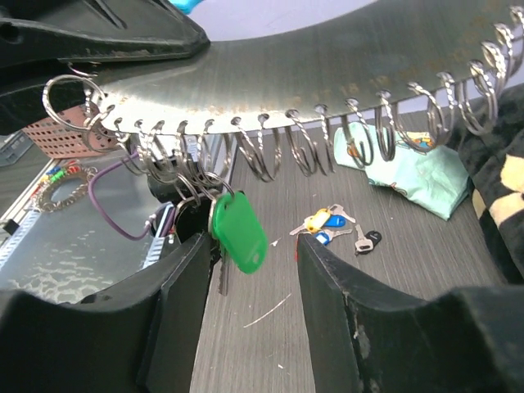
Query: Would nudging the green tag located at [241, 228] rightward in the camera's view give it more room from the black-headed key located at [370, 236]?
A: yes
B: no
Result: B
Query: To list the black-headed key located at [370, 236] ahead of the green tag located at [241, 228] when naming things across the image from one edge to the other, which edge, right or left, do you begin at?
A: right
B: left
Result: A
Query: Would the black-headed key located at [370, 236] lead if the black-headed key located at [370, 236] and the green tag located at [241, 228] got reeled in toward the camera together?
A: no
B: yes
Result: A
